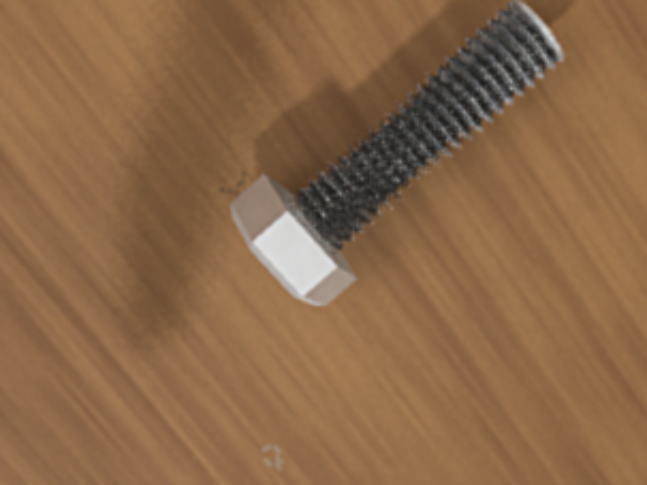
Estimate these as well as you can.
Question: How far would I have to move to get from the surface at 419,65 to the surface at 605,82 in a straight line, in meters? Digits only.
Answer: 0.024

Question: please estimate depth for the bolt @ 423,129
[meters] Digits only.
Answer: 0.120

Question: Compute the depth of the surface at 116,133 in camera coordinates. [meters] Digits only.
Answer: 0.130

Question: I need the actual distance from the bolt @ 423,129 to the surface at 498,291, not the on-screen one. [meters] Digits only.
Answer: 0.029

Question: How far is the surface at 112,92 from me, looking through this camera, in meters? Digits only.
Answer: 0.129

